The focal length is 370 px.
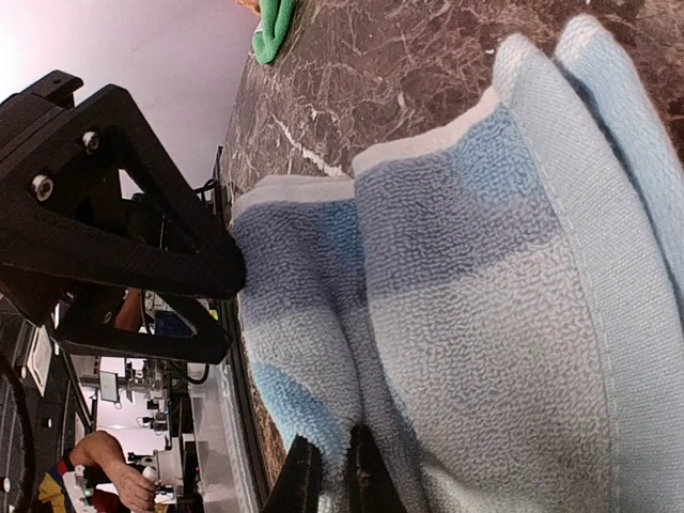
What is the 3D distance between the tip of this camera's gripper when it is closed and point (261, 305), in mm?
44

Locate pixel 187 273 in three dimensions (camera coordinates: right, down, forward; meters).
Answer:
(-0.039, 0.004, 0.095)

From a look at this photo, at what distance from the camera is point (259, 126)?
0.347 meters

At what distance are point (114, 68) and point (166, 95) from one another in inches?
4.18

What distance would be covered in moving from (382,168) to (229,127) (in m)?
0.508

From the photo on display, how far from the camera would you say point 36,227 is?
0.235 ft

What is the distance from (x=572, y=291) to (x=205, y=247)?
0.305 feet

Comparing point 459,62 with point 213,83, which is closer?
point 459,62

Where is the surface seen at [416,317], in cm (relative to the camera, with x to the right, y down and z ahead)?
(2.0, 1.4, 8.4)

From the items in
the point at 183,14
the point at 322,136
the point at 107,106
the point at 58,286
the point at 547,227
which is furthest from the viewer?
the point at 183,14

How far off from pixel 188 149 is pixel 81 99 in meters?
0.228

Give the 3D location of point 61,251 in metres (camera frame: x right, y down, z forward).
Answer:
(-0.068, -0.001, 0.075)

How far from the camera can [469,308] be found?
7.8cm

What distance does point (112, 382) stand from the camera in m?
2.681

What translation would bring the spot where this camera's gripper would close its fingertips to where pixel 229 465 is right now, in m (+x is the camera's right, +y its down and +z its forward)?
(-0.116, 0.183, 0.264)

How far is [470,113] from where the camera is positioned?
9.1 centimetres

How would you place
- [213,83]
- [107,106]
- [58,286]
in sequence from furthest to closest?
[213,83]
[58,286]
[107,106]

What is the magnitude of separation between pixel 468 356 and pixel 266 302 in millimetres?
53

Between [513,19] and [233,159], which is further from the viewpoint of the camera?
[233,159]

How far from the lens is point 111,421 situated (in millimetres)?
2826

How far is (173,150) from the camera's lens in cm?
62.6

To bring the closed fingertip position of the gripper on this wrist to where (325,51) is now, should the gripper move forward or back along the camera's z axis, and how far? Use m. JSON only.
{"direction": "forward", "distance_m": 0.114}

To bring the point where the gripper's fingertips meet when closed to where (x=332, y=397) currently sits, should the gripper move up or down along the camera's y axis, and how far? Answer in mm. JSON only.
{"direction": "up", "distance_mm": 18}

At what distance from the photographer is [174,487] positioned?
85.0 cm

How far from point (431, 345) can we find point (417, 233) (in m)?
0.027

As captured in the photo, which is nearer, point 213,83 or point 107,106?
point 107,106

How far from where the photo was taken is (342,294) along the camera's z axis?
0.322 ft
